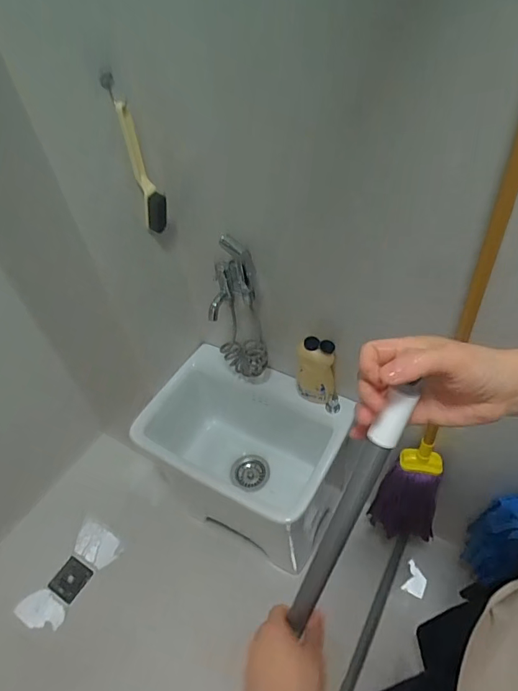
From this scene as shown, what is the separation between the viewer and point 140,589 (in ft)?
3.977

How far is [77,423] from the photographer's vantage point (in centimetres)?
118.7

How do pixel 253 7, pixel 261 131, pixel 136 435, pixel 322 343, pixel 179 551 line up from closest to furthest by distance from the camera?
pixel 253 7, pixel 261 131, pixel 322 343, pixel 136 435, pixel 179 551

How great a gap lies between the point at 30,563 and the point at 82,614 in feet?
0.640

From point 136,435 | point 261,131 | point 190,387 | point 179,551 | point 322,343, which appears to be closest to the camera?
point 261,131

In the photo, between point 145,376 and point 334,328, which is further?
point 145,376

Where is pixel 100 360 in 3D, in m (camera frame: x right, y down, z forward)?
(-0.400, 0.038, 1.113)

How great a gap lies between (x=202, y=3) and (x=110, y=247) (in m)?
0.589

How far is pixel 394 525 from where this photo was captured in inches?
39.88

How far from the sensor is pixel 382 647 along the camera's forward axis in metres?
1.074

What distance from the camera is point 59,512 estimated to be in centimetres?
121.1

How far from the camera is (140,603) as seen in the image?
1.200m

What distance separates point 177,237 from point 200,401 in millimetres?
421

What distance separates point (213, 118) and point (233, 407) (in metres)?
0.734

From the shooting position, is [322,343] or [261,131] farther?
[322,343]

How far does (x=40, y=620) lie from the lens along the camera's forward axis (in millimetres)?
1124

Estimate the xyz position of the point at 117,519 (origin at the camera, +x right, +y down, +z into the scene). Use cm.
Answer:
(-40.4, 49.6, 125.4)

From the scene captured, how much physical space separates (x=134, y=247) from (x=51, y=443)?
626 mm

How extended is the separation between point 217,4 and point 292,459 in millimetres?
974

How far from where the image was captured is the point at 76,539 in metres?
1.222

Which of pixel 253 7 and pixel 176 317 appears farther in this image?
pixel 176 317

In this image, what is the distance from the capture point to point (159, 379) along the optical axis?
1177mm

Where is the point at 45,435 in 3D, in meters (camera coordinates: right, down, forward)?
(-0.564, 0.237, 1.164)
